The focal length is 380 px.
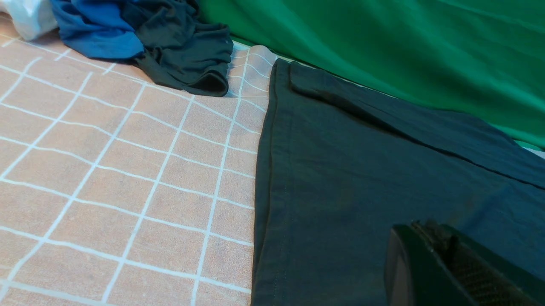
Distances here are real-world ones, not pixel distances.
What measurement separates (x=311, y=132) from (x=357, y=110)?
0.116 meters

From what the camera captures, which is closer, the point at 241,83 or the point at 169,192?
the point at 169,192

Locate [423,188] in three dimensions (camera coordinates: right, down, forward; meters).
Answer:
(0.174, 0.036, 0.451)

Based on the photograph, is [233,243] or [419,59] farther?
[419,59]

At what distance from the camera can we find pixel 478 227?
0.427 meters

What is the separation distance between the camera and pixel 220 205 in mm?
316

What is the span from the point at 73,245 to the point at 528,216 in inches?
20.18

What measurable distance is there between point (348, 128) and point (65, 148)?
335 mm

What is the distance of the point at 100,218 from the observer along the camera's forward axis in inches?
10.43

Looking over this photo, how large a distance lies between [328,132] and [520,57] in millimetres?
394

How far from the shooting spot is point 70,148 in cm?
30.7

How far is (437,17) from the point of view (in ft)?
1.998

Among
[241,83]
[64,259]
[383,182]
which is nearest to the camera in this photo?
[64,259]

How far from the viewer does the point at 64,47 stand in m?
0.409

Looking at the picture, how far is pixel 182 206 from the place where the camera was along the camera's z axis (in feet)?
0.983

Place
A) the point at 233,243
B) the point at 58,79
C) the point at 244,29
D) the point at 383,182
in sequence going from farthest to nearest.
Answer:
the point at 244,29 → the point at 383,182 → the point at 58,79 → the point at 233,243

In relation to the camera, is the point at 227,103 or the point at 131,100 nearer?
the point at 131,100

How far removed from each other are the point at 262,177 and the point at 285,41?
342 millimetres

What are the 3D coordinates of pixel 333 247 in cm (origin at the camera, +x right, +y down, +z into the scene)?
(5.0, 7.5, 32.2)

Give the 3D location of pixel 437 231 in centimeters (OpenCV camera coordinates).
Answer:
(4.6, 2.1, 10.9)

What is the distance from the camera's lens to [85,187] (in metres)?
0.281

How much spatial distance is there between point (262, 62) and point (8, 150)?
1.220 ft

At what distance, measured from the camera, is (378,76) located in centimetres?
66.8
